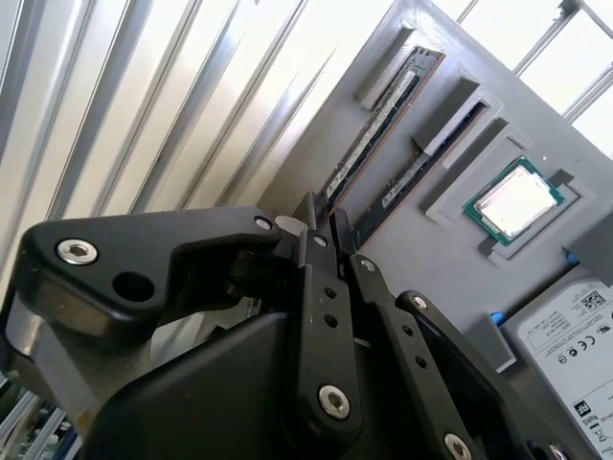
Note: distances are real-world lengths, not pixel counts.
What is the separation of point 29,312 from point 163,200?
0.161m

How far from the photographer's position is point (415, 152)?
0.194 meters

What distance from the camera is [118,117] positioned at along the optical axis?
19.7 cm

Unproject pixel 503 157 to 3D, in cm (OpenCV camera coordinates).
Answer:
(9.7, -3.5, 18.5)

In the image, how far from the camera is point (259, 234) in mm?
109

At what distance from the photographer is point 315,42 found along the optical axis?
0.176 m

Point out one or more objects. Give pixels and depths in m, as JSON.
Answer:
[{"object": "processor chip", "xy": [517, 202], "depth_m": 0.194}, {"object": "hard drive", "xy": [564, 335], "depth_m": 0.203}]

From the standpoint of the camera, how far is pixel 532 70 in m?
0.181

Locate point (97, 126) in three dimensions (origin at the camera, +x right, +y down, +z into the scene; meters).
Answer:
(-0.110, -0.055, 0.199)

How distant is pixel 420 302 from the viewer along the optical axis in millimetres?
123

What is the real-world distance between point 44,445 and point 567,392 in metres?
0.389

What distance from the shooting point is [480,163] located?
186 mm

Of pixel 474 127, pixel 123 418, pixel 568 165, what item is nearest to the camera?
pixel 123 418

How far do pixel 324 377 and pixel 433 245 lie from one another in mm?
170

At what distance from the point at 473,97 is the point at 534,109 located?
0.045 metres

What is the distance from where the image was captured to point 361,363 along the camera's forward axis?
0.084 metres

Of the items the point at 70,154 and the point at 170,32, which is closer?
the point at 170,32

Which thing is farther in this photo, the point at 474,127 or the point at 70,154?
the point at 70,154
